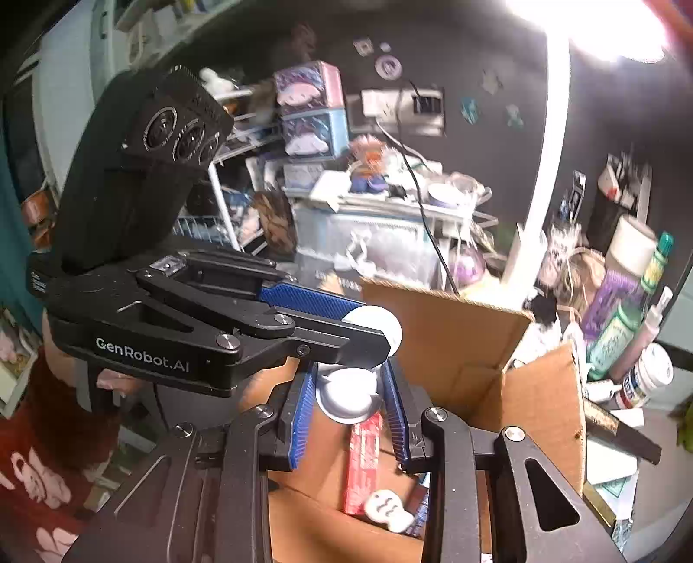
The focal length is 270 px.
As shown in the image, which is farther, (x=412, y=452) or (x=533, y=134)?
(x=533, y=134)

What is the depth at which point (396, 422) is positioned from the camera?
0.264 ft

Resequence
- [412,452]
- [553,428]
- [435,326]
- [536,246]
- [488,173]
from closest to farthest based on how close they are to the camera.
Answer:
[412,452] < [553,428] < [435,326] < [536,246] < [488,173]

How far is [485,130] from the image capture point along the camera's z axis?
362mm

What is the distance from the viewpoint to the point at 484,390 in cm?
21.5

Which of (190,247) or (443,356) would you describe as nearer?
(190,247)

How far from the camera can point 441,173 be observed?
44.1 centimetres

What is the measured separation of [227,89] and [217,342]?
0.485m

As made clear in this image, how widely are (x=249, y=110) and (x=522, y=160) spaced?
0.536 metres

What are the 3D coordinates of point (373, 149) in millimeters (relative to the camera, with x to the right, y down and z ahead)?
(46, -242, 393)

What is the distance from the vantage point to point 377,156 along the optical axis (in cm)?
39.6

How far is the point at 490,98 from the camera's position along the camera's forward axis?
0.319 meters

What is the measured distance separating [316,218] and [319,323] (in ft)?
1.130

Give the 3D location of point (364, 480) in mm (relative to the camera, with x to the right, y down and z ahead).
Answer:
(18, 181, 215)

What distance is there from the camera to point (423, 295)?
0.175 metres

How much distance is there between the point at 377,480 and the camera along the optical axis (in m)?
0.221

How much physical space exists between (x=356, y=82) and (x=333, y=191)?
26.1cm

